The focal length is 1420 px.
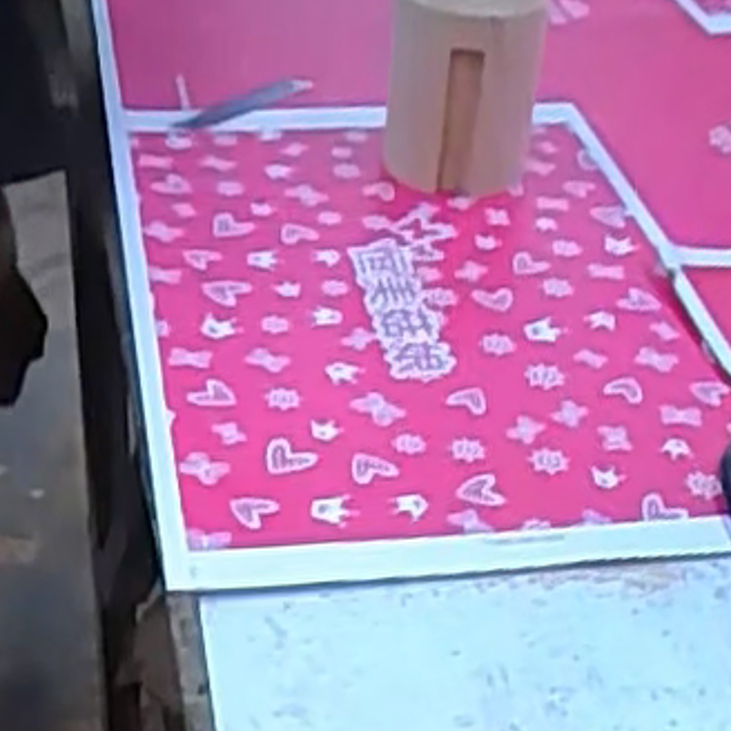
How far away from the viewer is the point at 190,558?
0.53 meters

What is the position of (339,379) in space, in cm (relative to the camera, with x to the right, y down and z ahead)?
(-1.2, 0.7, 65.0)

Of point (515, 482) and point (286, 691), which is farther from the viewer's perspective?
point (515, 482)

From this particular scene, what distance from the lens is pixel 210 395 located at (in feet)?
2.04

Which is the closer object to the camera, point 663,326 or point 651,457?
point 651,457

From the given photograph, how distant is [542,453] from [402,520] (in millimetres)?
78

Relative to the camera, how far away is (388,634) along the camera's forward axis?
51.0 cm

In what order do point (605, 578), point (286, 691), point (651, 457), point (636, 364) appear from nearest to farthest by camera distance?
1. point (286, 691)
2. point (605, 578)
3. point (651, 457)
4. point (636, 364)

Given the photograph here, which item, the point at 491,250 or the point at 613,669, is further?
the point at 491,250

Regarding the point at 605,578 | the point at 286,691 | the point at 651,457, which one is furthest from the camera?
the point at 651,457

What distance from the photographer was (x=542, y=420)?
0.63 meters

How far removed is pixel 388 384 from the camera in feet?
2.14

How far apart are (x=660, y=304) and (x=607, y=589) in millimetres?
226

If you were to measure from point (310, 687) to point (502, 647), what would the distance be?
0.243 ft

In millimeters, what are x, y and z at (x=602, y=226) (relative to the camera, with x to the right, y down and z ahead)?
(131, -76, 799)

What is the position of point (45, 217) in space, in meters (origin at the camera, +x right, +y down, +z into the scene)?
(-0.465, -0.212, 2.125)

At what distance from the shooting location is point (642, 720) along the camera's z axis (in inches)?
19.03

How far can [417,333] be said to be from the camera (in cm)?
69.2

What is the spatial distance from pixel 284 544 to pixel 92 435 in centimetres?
51.6

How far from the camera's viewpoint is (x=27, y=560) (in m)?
1.65

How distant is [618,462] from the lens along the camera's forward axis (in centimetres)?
61.2

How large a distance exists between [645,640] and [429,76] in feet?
1.29

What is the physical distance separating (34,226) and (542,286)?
1.52 metres
